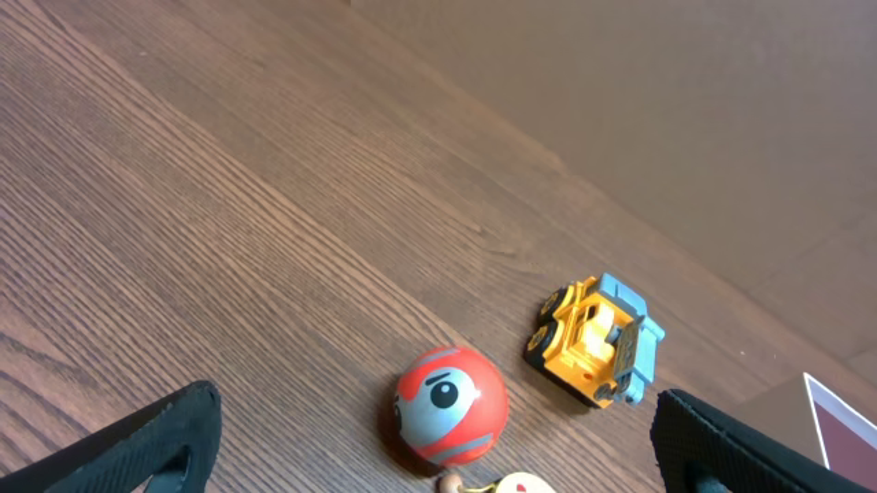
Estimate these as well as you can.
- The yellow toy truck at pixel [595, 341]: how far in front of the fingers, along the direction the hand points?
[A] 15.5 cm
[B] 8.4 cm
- [A] 15.5 cm
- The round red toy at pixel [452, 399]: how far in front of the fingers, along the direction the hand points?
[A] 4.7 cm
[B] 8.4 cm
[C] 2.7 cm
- [B] 8.4 cm
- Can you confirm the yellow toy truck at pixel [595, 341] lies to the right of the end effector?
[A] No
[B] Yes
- [B] Yes
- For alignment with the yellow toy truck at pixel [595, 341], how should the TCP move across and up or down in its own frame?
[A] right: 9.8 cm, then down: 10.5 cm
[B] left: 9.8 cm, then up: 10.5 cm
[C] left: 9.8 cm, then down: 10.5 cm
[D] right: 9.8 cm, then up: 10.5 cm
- [A] right: 9.8 cm, then down: 10.5 cm
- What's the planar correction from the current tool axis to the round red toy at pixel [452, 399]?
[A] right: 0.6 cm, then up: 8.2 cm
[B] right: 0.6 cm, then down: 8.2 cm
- [B] right: 0.6 cm, then down: 8.2 cm
